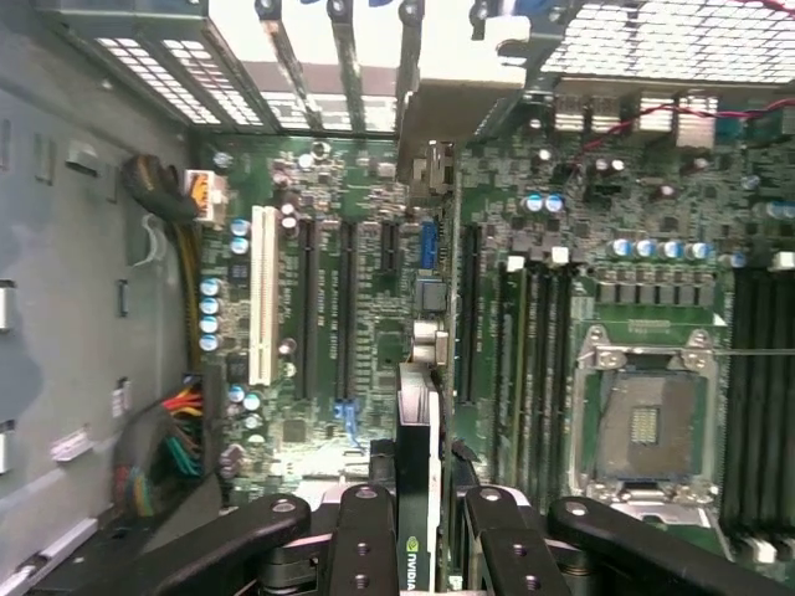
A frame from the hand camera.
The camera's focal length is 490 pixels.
Q1. Find the gpu and give the pixel.
A1. (419, 463)

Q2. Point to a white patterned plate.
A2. I can't find the white patterned plate in this picture.

Q3. Do you see a CPU socket anywhere? Answer yes or no.
A3. Yes.

